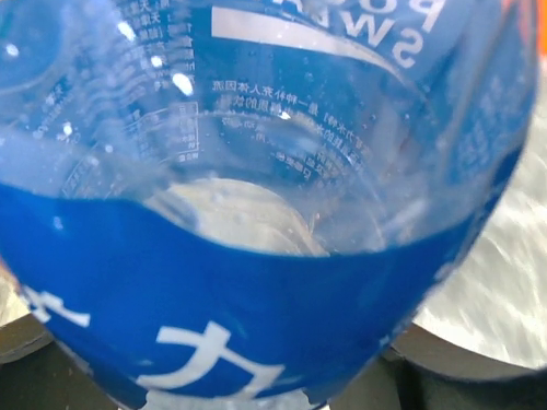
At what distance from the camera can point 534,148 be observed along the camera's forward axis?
0.884 feet

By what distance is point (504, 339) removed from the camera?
0.848 ft

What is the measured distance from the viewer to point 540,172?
0.27 m

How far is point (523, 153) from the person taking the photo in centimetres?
27.0

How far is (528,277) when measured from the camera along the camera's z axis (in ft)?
0.86

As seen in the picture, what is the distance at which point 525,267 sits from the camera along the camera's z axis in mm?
262

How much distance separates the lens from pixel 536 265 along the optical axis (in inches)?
10.27
